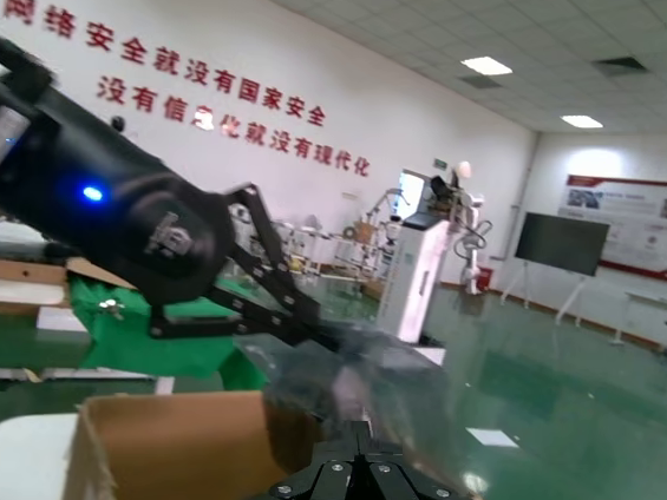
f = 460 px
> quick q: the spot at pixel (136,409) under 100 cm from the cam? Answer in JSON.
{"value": true}
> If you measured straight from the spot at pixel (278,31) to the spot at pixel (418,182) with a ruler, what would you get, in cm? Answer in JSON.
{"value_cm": 316.6}
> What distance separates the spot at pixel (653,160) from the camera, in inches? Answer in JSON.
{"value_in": 254.9}
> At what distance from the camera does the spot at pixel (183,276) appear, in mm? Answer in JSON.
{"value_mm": 277}
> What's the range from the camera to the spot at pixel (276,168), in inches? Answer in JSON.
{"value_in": 267.1}
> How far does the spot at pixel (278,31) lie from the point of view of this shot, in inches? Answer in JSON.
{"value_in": 255.2}
